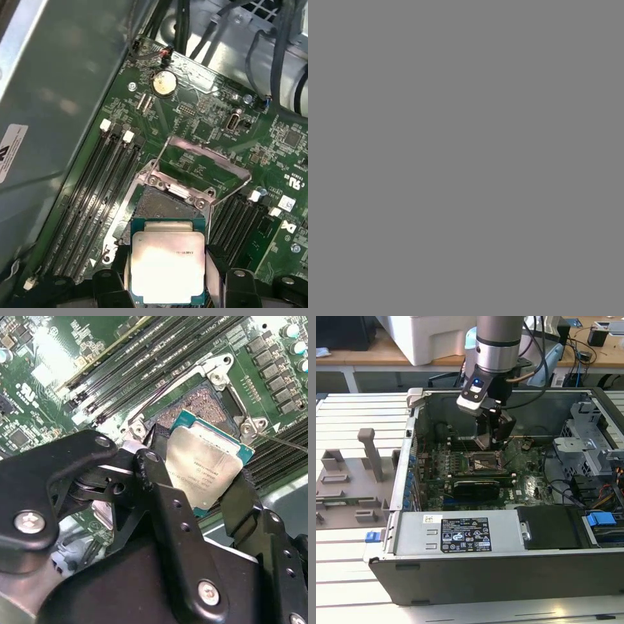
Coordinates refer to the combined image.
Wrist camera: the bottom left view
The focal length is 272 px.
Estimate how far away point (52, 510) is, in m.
0.07
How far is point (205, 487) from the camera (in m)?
0.15
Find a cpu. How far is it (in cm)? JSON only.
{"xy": [208, 456], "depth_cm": 14.4}
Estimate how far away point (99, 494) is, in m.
0.11
